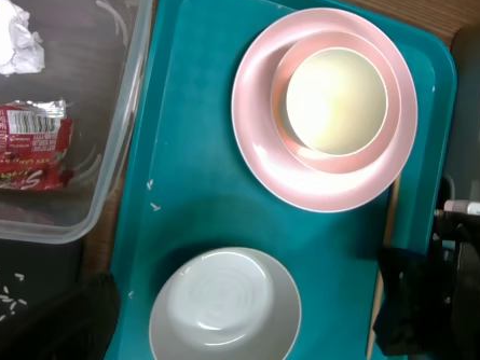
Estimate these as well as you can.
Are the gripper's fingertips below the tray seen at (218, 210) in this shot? Yes
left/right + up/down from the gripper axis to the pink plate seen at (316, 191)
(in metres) Right 0.027 m and down 0.095 m
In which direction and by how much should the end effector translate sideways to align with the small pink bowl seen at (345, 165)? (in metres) Right 0.049 m
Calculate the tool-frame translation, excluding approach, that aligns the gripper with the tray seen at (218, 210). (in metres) Left 0.063 m and down 0.102 m
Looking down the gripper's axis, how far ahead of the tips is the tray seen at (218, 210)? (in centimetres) 19.6 cm
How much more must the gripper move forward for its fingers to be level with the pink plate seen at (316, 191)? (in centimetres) 21.9 cm
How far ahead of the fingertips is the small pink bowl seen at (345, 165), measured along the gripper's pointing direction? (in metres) 0.200 m
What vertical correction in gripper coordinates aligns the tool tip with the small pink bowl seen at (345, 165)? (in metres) Down 0.059 m
